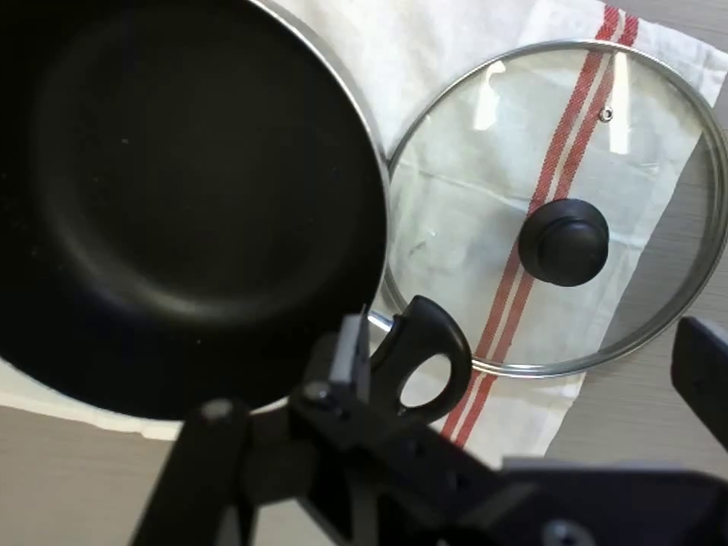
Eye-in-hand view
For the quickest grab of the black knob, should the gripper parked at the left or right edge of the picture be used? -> right
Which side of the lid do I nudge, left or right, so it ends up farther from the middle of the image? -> left
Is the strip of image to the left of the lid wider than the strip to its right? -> yes
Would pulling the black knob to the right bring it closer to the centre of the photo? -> no
